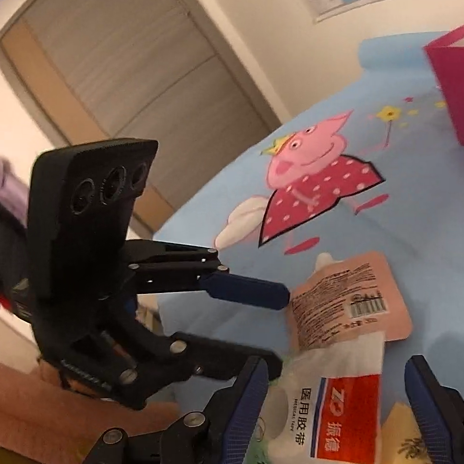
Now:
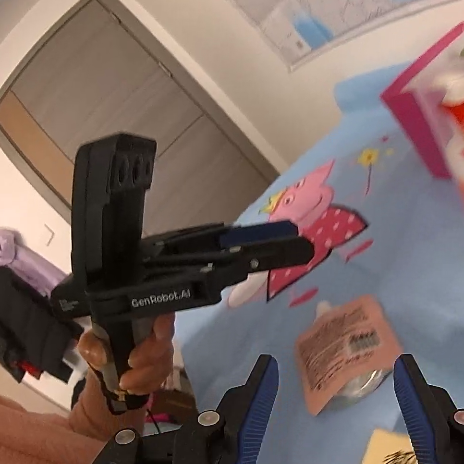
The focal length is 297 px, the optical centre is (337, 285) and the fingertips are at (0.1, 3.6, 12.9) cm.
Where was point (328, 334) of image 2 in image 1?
[327, 291]
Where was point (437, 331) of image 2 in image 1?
[452, 302]
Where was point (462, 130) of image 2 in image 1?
out of view
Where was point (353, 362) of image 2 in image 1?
[353, 328]
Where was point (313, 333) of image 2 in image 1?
[310, 288]
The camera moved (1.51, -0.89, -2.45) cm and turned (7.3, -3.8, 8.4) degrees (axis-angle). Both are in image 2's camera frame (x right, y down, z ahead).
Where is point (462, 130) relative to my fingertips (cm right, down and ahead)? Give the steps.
Match in image 1: out of view, so can't triangulate
Estimated depth ≈ 11.3 cm
Right of the camera ≈ 5.7 cm
Down from the camera ≈ -7.1 cm
Offset = (right, down, depth) - fingertips = (5.7, -7.1, 11.3) - (0.1, 3.6, 12.9) = (5.6, -10.7, -1.6) cm
Would the fingertips close on that exact spot? no
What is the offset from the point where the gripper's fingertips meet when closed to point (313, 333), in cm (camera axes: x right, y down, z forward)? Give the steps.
Match in image 1: (310, 288)
Lens distortion: small
Corrected for the turn = (310, 288) rotated by (-7.3, 3.8, -8.4) degrees = (333, 328)
Parallax in x = 333 - 313 = 20 px
Pixels from centre = 333 - 337 = -4 px
Depth = (focal length × move right - pixels from centre × move ahead) / parallax = (297 × 1.51 - (-4) × (-2.45)) / 20 = (448.47 - 9.8) / 20 = 438.67 / 20 = 21.9 cm
Right of the camera = (x - centre x) × depth / focal length = (313 - 337) × 21.9 / 297 = -1.8 cm
Down from the camera = (y - centre y) × depth / focal length = (333 - 285) × 21.9 / 297 = 3.5 cm
Offset = (right, down, depth) - fingertips = (-1.8, 3.5, 21.9) - (0.1, 3.6, 12.9) = (-1.9, -0.1, 9.0) cm
Would the fingertips close on that exact spot? no
